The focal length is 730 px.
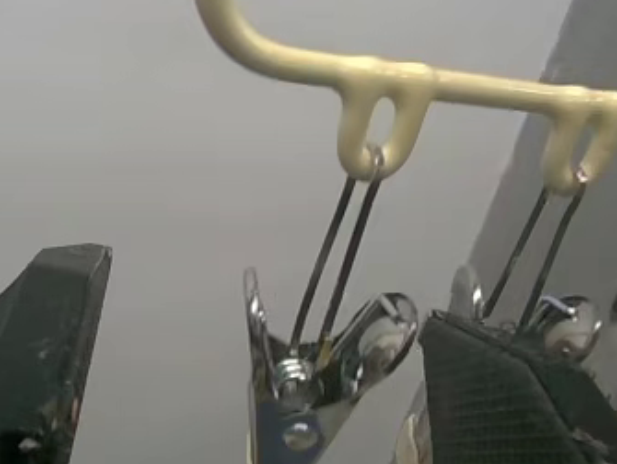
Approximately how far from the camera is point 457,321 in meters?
0.11

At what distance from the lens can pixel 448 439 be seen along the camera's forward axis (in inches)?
3.86

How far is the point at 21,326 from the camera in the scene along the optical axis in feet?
0.23

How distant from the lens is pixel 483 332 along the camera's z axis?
0.10 metres

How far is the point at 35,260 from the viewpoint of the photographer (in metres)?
0.09

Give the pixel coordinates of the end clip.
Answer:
(304, 394)

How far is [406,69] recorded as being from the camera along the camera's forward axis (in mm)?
188
